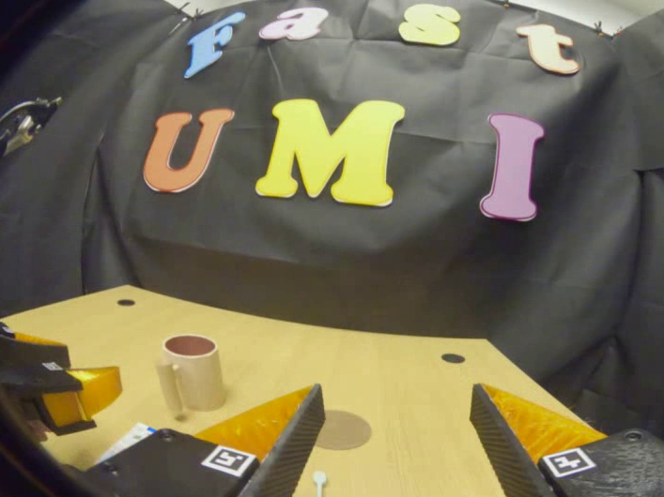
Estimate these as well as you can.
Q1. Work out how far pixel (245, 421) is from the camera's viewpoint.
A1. Approx. 106 millimetres.

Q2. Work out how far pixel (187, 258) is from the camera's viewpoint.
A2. Approx. 769 millimetres.

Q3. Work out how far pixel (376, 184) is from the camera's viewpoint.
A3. Approx. 694 millimetres.

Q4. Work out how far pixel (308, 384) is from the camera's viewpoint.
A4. Approx. 440 millimetres.

